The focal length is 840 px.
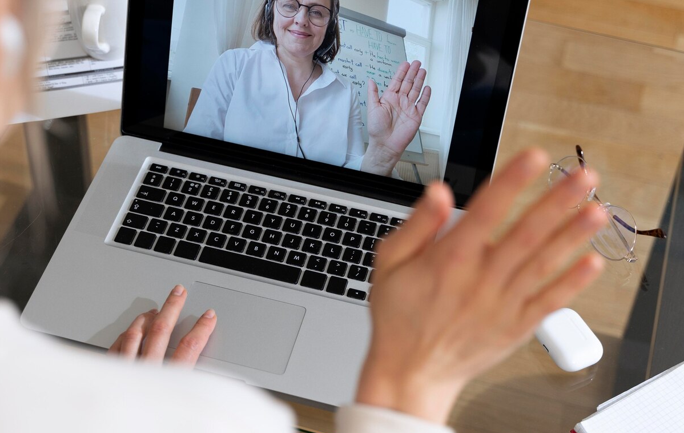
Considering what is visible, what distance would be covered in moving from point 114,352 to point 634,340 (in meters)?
0.60

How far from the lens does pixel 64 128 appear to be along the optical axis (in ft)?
3.70

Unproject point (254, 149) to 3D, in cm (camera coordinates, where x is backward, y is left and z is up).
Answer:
(-107, 11, 9)

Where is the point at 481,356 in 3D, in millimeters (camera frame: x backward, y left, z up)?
(-588, -94, -95)

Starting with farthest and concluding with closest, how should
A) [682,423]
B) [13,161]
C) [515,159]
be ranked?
[13,161]
[682,423]
[515,159]

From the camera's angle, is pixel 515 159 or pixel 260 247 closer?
pixel 515 159

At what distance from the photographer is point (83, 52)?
3.92ft

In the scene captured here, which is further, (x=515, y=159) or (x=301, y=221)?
(x=301, y=221)

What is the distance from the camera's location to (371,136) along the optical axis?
1038 millimetres

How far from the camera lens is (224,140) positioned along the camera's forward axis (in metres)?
1.07

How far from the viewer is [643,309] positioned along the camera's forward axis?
1.05 metres

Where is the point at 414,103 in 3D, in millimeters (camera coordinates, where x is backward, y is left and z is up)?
(-1014, -86, 136)

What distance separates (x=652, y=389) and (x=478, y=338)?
45cm

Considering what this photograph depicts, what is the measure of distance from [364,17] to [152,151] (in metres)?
0.33

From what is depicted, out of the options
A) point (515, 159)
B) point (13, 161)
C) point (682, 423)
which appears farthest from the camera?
point (13, 161)

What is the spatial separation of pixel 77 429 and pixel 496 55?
0.71 m

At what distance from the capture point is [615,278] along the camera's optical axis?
1.08m

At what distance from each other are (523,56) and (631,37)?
3.62ft

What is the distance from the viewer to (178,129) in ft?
3.51

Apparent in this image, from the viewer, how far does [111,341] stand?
928 millimetres

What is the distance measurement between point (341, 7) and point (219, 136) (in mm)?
229

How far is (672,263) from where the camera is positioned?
1.11 metres

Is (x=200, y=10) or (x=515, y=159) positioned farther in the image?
(x=200, y=10)
